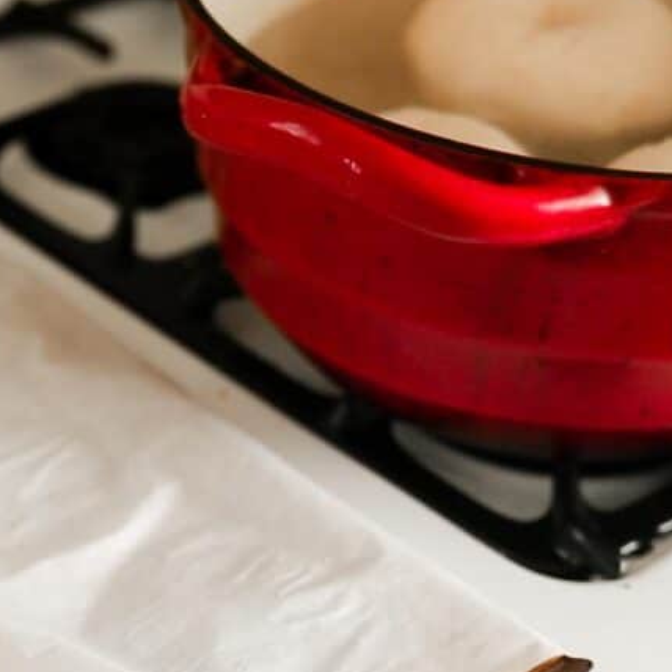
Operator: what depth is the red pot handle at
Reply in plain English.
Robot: Around 30.0 in.
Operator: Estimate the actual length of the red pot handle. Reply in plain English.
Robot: It measures roughly 5.0 in.
